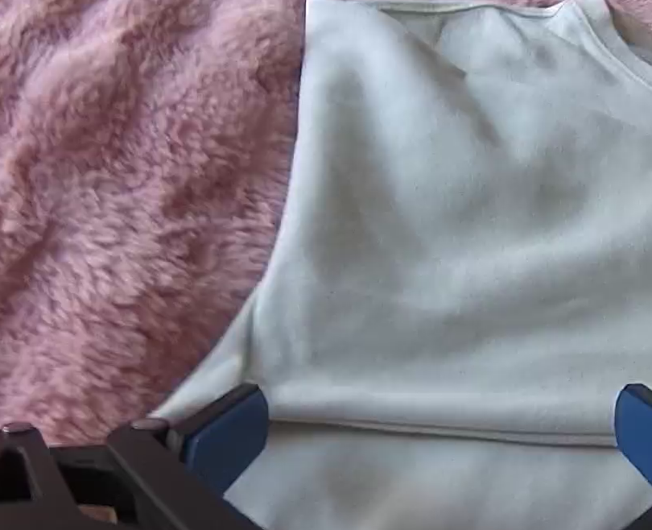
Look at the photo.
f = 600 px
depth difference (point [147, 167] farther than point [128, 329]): 4 cm
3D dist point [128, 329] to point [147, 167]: 8 cm
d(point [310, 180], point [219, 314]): 6 cm
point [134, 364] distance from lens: 19 cm
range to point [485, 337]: 19 cm
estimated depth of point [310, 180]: 24 cm
